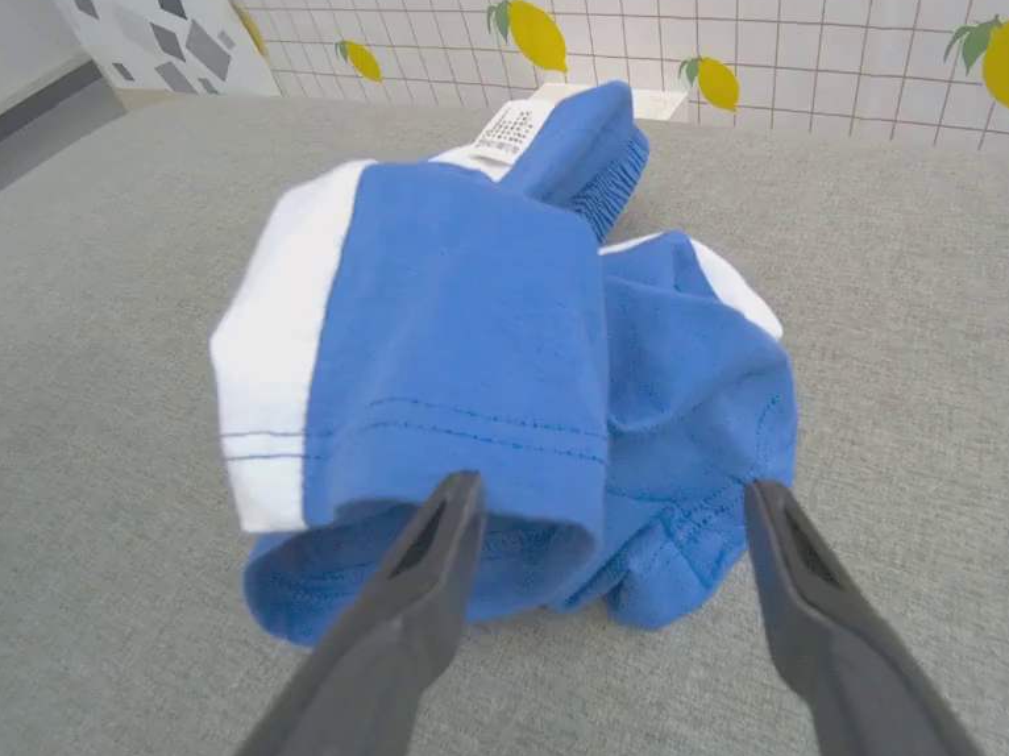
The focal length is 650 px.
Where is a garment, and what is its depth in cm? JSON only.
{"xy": [443, 344], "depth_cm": 13.1}
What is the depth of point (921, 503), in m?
0.19
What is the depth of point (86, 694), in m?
0.20
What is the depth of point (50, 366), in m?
0.30
